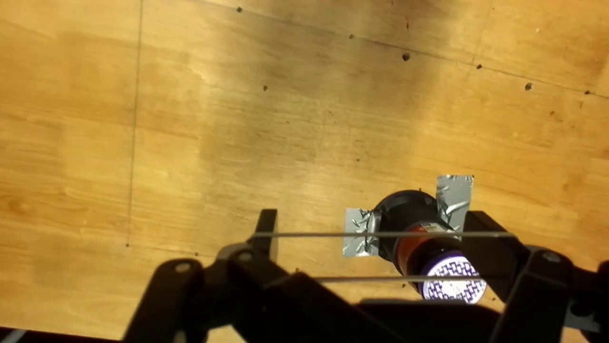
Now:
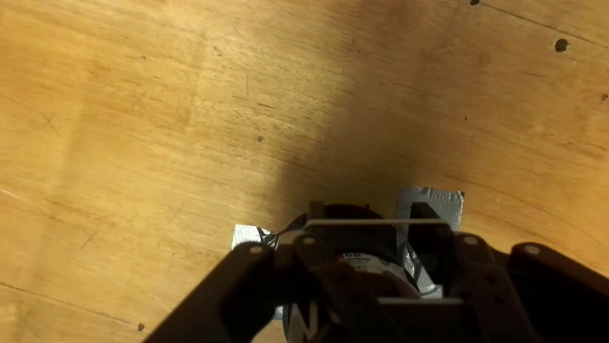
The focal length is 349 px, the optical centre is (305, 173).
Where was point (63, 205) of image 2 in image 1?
[247, 210]
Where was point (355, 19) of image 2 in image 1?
[409, 85]
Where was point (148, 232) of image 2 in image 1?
[297, 218]
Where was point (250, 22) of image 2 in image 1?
[348, 94]
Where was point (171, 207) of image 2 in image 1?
[309, 203]
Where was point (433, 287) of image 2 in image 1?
[457, 228]
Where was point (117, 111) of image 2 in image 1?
[274, 154]
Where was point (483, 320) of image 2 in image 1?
on the gripper
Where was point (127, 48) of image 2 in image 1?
[277, 117]
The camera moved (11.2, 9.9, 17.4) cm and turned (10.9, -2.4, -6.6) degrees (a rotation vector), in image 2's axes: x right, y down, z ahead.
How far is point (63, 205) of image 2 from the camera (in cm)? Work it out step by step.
Same point in image 1: (247, 210)
Lens distortion: small
Corrected for the turn = (247, 210) rotated by (-10.9, 2.4, 6.6) degrees = (252, 272)
Parallax in x = 252 − 63 = 189 px
Pixels from centre = 252 − 305 = -53 px
Depth = (focal length × move right − pixels from centre × move ahead) / parallax = (349 × 11.2 − (-53) × 17.4) / 189 = (3908.8 − (-922.2)) / 189 = 4831 / 189 = 25.6 cm
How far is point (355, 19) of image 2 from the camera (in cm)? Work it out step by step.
Same point in image 1: (409, 85)
Lens distortion: small
Corrected for the turn = (409, 85) rotated by (-10.9, 2.4, 6.6) degrees = (428, 165)
Parallax in y = 165 − 19 = 146 px
Pixels from centre = 165 − 173 = -8 px
Depth = (focal length × move down − pixels from centre × move ahead) / parallax = (349 × 9.9 − (-8) × 17.4) / 146 = (3455.1 − (-139.2)) / 146 = 3594.3 / 146 = 24.6 cm
